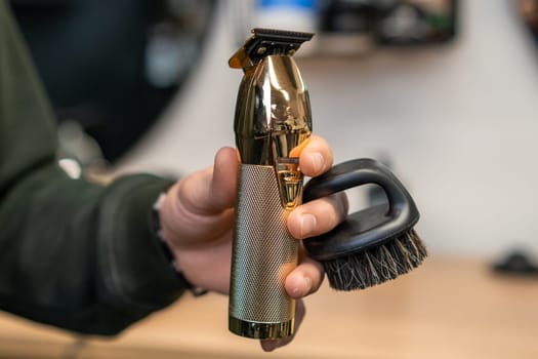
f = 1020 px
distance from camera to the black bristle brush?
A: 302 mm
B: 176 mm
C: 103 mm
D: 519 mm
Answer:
D: 519 mm
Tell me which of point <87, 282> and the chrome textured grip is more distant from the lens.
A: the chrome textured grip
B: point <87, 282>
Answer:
B: point <87, 282>
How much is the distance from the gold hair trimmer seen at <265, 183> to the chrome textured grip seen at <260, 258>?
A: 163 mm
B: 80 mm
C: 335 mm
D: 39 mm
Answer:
D: 39 mm
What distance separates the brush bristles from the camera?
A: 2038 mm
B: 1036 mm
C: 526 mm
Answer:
C: 526 mm
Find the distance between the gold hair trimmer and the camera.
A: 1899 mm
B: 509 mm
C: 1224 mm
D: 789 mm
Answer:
B: 509 mm
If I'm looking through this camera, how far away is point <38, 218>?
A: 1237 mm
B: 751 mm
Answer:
B: 751 mm
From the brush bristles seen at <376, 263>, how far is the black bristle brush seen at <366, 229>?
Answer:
20 mm.
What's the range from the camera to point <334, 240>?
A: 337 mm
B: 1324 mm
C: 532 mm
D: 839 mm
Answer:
C: 532 mm
